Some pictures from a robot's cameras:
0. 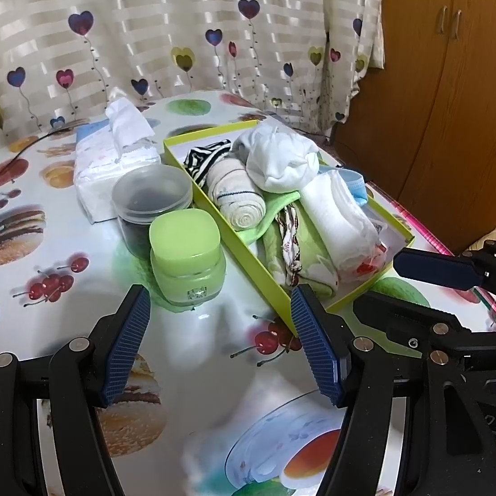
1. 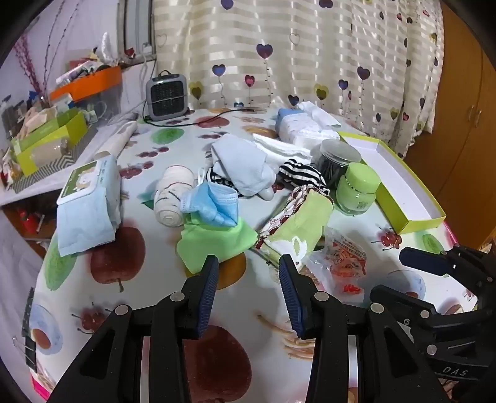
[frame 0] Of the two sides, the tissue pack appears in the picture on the left.
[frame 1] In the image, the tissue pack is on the left.
